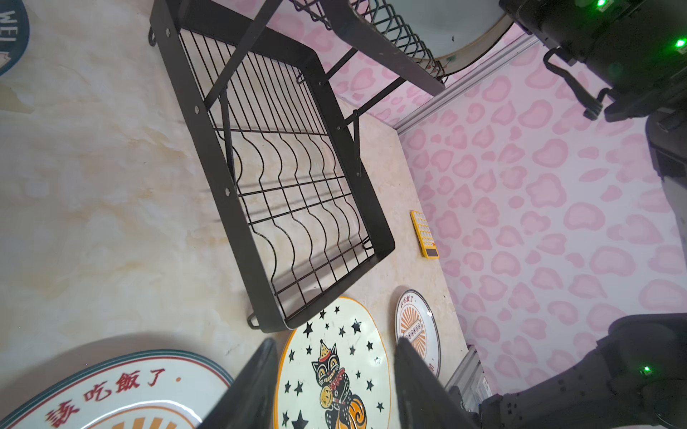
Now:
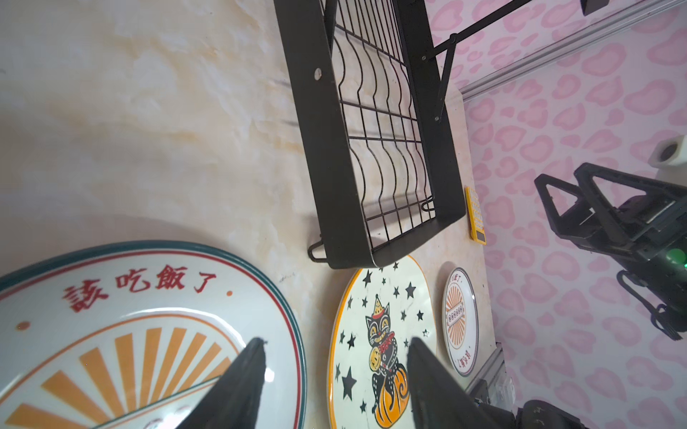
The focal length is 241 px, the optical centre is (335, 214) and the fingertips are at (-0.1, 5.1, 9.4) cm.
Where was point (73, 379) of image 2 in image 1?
out of view
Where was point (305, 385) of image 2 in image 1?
out of view
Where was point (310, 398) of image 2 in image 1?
out of view
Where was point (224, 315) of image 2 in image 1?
[176, 397]
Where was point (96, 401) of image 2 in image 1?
out of view
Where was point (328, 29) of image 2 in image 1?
[228, 156]
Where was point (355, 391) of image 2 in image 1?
out of view
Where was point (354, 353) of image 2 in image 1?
[303, 397]
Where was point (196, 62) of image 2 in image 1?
[135, 205]
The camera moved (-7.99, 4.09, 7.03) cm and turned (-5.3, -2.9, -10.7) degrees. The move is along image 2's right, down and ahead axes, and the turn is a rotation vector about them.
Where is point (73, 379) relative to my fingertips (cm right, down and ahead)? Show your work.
Same point in image 1: out of view, so can't triangulate
Depth ≈ 11.6 cm
Right of the camera ≈ -12.7 cm
Down from the camera ≈ 7.5 cm
From the fingertips = (right, down, depth) - fingertips = (-12.7, 7.5, 11.6) - (-0.1, 5.1, 9.4) = (-12.6, 2.4, 2.2) cm
Between the fingers? no
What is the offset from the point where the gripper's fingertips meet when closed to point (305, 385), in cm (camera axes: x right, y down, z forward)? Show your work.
Same point in image 1: out of view, so can't triangulate
Depth ≈ 18.8 cm
Right of the camera ≈ -2.3 cm
Down from the camera ≈ 12.5 cm
From the fingertips = (right, down, depth) - fingertips = (-2.3, 12.5, 18.8) - (-0.1, 5.1, 9.4) = (-2.2, 7.4, 9.4) cm
Between the fingers? no
